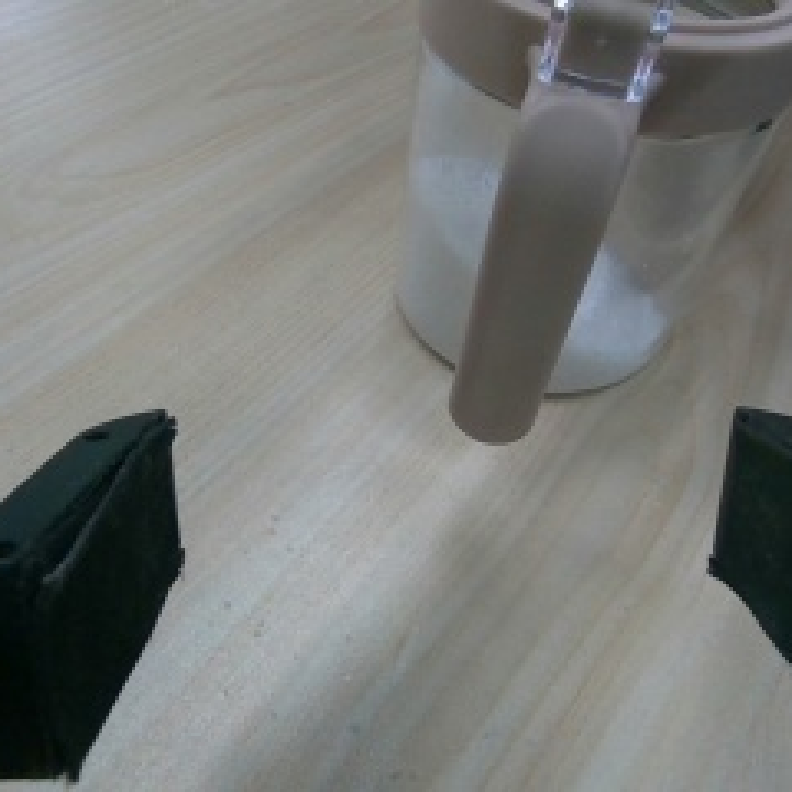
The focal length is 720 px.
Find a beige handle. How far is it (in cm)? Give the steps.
Location: (536, 268)
Edge pixels: (485, 246), (586, 278)
Apparent span = √((586 − 485)² + (278 − 246)²) = 106 px
Physical span ≈ 1.8 cm
Distance from the camera = focal length × physical span ÷ apparent span = 720 × 1.8 ÷ 106 = 12.2 cm
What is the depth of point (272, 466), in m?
0.169
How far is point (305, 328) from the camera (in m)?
0.199
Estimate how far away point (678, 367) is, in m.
0.203
